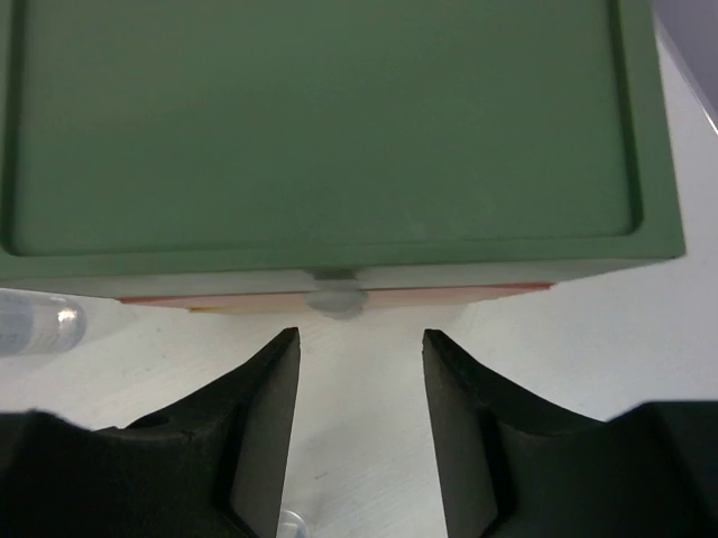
**Depth estimate for the drawer box at [324, 123], please. I need it in centimeters. Format: JSON**
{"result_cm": 11.5}

**Work out how much farther the spot at pixel [40, 370] lies from the camera than the spot at pixel [255, 28] does. I need it in centimeters. Format: JSON**
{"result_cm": 19.5}

**What depth would a depth sensor at the camera report for the spot at pixel [557, 35] in centimeters? Format: JSON**
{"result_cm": 12.1}

**Estimate the camera's range to the spot at pixel [664, 230]. I need it in centimeters. Format: JSON**
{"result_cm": 11.2}

**How far back from the lens is the spot at pixel [513, 402] in centimeters? Format: JSON**
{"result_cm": 8.3}

